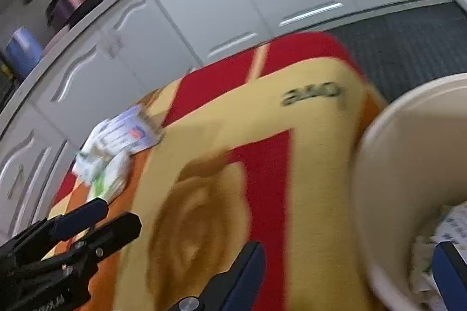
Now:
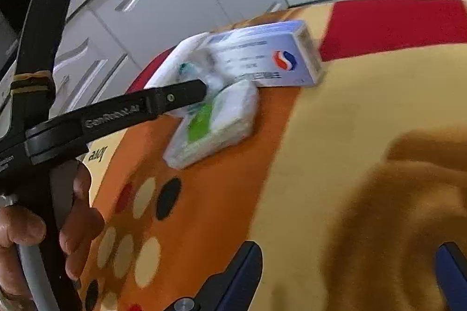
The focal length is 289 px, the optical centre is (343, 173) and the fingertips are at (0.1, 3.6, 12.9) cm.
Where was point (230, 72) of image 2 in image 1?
[115, 148]
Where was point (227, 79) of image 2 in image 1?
[111, 154]
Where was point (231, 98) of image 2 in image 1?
[112, 166]
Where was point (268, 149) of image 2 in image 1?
[130, 194]
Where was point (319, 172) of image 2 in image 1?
[150, 199]
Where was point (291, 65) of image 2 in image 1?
[142, 135]
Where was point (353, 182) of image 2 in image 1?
[161, 201]
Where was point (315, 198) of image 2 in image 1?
[146, 215]
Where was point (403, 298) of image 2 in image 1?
[176, 257]
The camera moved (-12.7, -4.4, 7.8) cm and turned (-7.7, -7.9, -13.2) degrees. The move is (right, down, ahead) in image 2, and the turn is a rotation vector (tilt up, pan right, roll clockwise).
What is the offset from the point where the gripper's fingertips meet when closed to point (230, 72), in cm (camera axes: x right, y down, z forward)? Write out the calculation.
Same point in image 1: (115, 148)
Lens distortion: too large to triangulate
Depth by eye ≈ 21.1 cm
Right of the camera ≈ -9.2 cm
Down from the camera ≈ -8.2 cm
Offset = (right, down, depth) - fingertips = (-9.2, -8.2, 21.1) - (0.1, 3.6, 12.9) = (-9.3, -11.8, 8.2) cm
Would the fingertips close on that exact spot? no
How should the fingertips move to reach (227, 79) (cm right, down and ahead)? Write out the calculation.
Same point in image 1: (111, 154)
Lens distortion: too large to triangulate
Depth by eye ≈ 21.7 cm
Right of the camera ≈ -9.7 cm
Down from the camera ≈ -7.8 cm
Offset = (right, down, depth) - fingertips = (-9.7, -7.8, 21.7) - (0.1, 3.6, 12.9) = (-9.8, -11.4, 8.8) cm
Would the fingertips close on that exact spot? no
